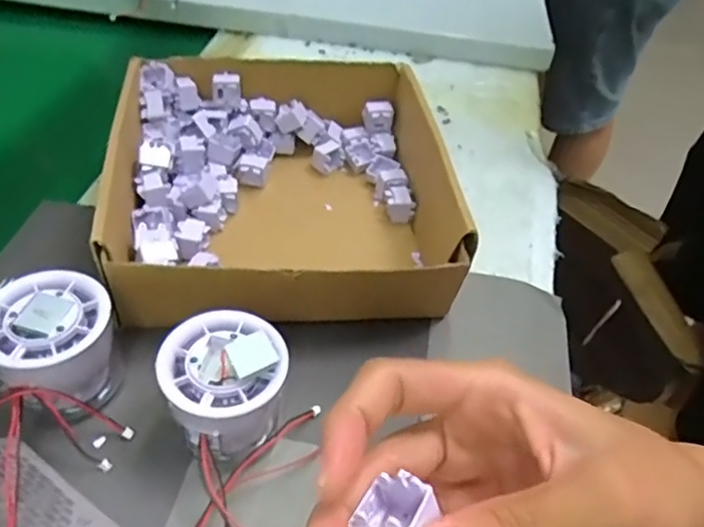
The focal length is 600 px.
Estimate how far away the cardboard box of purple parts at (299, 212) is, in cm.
39.5
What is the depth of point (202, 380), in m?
0.259
